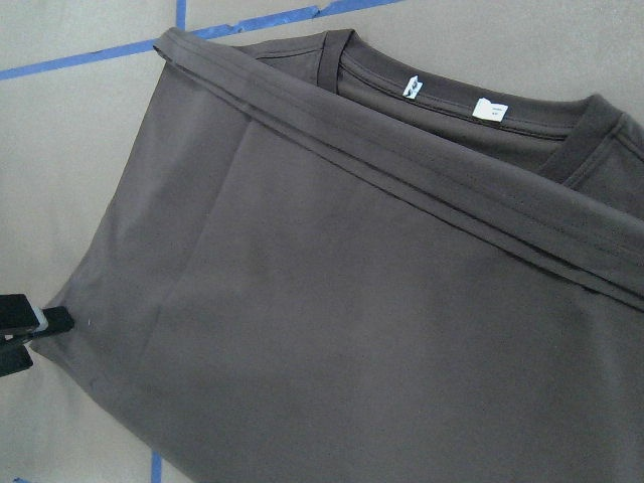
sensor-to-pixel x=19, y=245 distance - 436mm
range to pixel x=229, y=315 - 351mm
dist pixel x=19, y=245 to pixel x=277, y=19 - 314mm
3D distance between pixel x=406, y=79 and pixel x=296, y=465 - 277mm
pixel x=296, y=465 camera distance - 323mm
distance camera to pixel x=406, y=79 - 319mm
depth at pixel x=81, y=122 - 420mm
